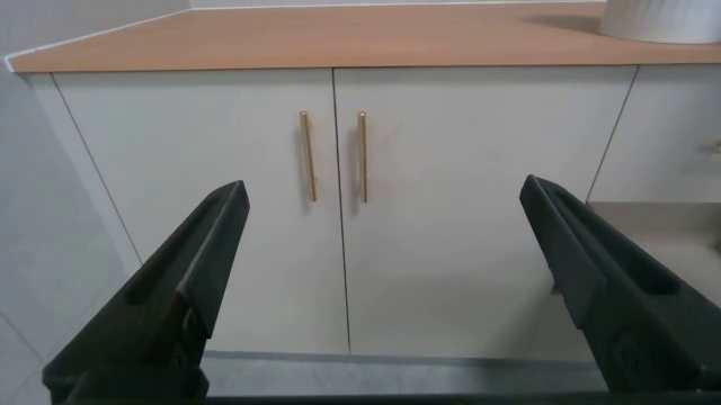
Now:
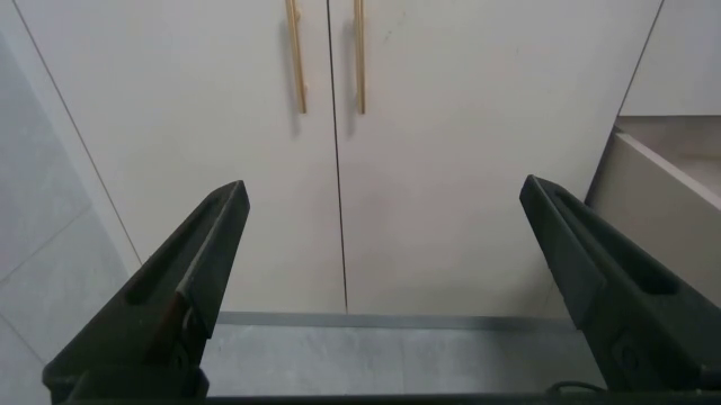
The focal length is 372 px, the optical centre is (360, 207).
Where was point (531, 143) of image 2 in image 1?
[512, 220]
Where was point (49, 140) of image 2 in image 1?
[88, 217]
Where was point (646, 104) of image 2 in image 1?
[611, 191]
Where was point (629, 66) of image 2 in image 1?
[595, 162]
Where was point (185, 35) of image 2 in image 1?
[211, 137]
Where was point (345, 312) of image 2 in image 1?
[347, 352]
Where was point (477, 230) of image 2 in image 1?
[466, 287]
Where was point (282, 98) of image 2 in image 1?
[294, 185]
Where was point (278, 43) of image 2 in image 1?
[292, 144]
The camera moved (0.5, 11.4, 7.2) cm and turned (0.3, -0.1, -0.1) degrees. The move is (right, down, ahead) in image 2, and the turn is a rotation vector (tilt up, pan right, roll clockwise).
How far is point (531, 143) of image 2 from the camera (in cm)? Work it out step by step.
In image 1: (512, 220)
Lens distortion: small
Corrected for the turn = (512, 220) rotated by (-0.3, 0.1, 0.1) degrees = (513, 222)
Shift in y = 222 - 143 = 79 px
Pixels from centre = 222 - 207 = 15 px
Depth = (focal length × move down - pixels from centre × move ahead) / shift = (372 × 11.4 - 15 × 7.2) / 79 = (4240.8 - 108) / 79 = 4132.8 / 79 = 52.3 cm
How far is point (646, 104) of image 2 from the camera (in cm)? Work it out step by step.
In image 1: (611, 191)
Lens distortion: small
Corrected for the turn = (611, 191) rotated by (-0.3, 0.1, 0.1) degrees = (612, 193)
Shift in y = 193 - 104 = 89 px
Pixels from centre = 193 - 207 = -14 px
Depth = (focal length × move down - pixels from centre × move ahead) / shift = (372 × 11.4 - (-14) × 7.2) / 89 = (4240.8 - (-100.8)) / 89 = 4341.6 / 89 = 48.8 cm
